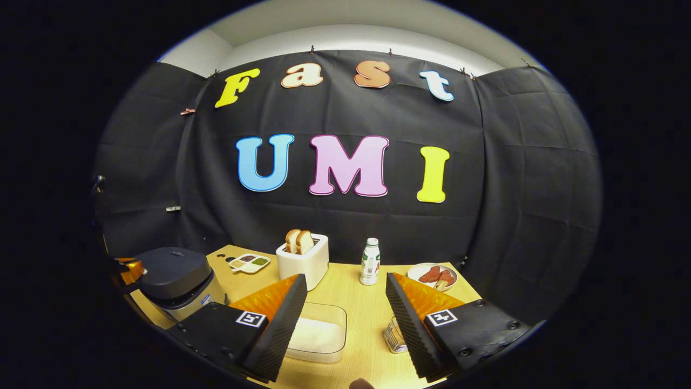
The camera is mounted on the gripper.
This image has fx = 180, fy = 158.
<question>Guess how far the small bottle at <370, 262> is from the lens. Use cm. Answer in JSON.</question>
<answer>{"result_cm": 55}</answer>
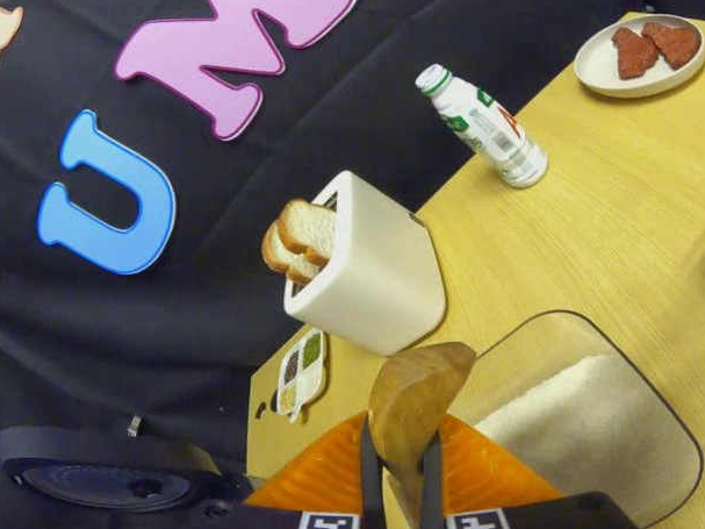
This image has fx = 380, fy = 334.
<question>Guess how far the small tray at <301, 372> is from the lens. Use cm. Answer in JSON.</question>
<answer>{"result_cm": 60}</answer>
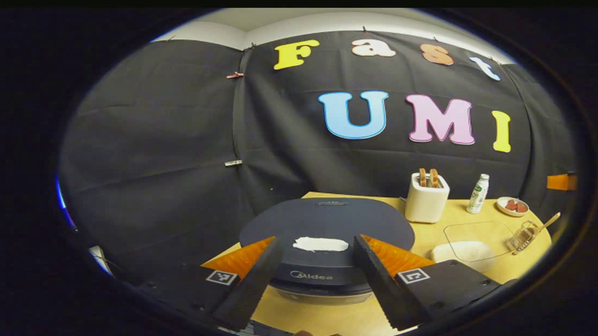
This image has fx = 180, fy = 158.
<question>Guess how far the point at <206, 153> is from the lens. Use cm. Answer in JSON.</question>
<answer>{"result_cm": 85}</answer>
